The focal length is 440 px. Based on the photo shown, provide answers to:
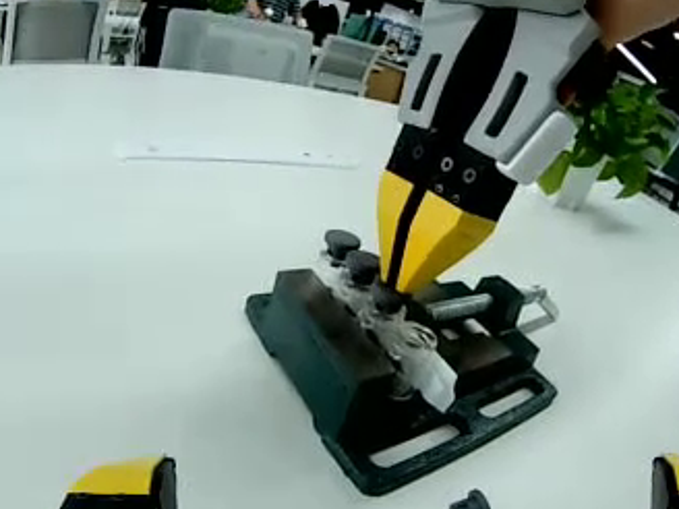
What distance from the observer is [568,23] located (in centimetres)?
11.8

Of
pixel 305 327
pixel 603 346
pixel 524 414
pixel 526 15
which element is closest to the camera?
pixel 526 15

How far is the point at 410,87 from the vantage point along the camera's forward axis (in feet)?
0.599

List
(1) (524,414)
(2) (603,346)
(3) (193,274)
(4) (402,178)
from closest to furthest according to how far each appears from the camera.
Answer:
(4) (402,178)
(1) (524,414)
(3) (193,274)
(2) (603,346)

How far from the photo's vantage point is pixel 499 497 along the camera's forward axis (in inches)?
6.91

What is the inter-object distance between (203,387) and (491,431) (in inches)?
5.92

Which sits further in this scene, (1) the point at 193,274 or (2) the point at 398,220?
(1) the point at 193,274

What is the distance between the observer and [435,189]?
167 millimetres

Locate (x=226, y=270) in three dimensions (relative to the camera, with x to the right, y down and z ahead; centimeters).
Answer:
(-7.8, 1.0, 29.6)

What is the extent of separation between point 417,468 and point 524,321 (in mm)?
192

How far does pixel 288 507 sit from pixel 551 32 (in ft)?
0.673

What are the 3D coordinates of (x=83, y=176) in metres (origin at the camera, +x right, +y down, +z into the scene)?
(-0.247, -0.075, 0.362)

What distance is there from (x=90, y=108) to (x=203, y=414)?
0.571 meters

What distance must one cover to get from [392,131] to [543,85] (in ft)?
2.615

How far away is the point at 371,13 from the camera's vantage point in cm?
390.8

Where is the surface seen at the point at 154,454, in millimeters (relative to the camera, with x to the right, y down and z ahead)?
(-81, 82, 159)

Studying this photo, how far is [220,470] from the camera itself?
0.162 m

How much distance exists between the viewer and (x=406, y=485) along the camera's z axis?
176 mm

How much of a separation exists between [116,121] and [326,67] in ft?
9.585

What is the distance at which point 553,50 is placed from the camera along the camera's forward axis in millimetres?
124

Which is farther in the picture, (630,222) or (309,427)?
(630,222)

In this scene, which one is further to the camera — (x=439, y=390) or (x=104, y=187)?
(x=104, y=187)

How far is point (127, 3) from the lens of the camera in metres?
2.925
